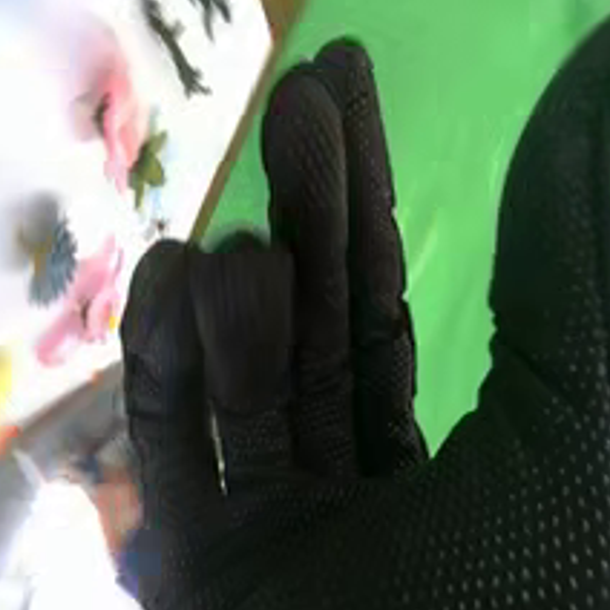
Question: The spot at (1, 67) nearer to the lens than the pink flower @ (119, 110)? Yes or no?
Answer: Yes

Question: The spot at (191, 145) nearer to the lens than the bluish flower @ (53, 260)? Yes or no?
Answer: No

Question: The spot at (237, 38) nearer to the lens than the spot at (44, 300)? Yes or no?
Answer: No

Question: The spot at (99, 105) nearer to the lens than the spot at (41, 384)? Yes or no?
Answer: Yes

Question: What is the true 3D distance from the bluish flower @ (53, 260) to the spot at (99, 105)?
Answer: 0.062 m

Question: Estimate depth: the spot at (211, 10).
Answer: 0.273 m

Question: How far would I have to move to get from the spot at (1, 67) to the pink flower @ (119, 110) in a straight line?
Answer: 0.051 m

